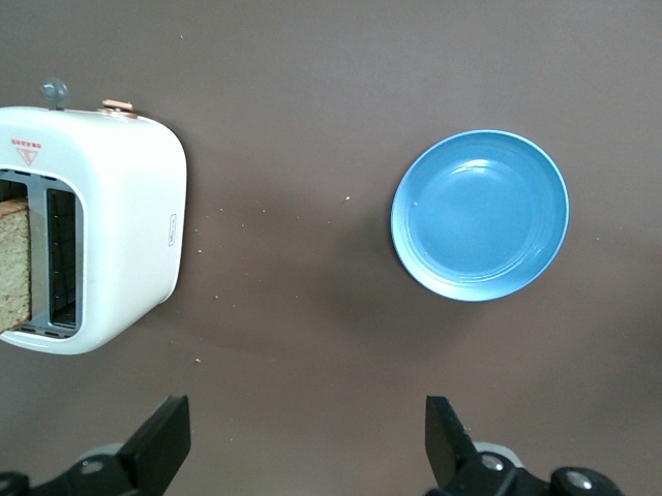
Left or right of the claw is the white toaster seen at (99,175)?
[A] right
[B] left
[B]
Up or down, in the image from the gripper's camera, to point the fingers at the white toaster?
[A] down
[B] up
[B]
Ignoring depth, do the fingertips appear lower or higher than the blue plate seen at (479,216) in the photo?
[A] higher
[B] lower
[B]
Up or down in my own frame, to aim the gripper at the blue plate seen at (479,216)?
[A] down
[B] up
[B]
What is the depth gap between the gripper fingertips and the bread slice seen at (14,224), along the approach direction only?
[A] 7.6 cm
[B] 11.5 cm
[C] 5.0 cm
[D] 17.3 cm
[D]
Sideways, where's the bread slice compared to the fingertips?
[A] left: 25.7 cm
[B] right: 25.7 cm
[A]
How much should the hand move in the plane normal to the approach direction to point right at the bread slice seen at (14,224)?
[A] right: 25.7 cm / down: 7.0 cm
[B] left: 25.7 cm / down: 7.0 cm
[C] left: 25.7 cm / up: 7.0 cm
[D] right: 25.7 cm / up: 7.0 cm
[C]
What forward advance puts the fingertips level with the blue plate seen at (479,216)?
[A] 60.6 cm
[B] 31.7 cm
[B]
